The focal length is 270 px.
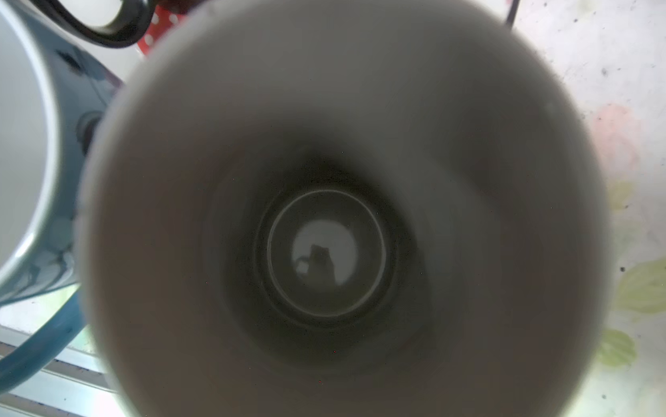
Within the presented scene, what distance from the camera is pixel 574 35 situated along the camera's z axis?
174 mm

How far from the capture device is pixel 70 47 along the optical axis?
74 millimetres

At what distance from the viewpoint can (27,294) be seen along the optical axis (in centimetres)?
6.8

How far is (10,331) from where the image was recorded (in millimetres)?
163

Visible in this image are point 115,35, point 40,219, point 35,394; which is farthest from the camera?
point 35,394

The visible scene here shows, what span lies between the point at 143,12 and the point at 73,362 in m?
0.203

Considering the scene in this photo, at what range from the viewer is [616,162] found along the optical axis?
17.2 cm

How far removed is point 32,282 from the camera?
65mm

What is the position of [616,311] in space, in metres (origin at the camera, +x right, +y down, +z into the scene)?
(0.177, 0.060, 0.167)

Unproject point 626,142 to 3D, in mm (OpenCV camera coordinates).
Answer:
(179, -37, 172)

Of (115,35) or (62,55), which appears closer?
(62,55)

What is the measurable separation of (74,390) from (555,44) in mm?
367

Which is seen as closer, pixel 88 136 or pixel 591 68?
pixel 88 136

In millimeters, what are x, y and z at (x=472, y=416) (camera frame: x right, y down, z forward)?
(26, 37, 48)

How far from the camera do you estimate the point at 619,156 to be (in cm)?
17.2

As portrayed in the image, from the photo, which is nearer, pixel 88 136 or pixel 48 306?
pixel 88 136

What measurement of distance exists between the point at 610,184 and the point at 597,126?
0.112ft

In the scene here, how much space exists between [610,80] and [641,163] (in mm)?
51

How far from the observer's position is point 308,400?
0.233 feet

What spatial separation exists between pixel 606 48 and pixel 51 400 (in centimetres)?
40.7

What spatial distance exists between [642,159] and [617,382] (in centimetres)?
13.1

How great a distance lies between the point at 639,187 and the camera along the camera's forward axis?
0.562ft

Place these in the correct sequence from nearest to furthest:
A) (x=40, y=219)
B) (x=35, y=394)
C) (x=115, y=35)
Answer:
(x=40, y=219) → (x=115, y=35) → (x=35, y=394)
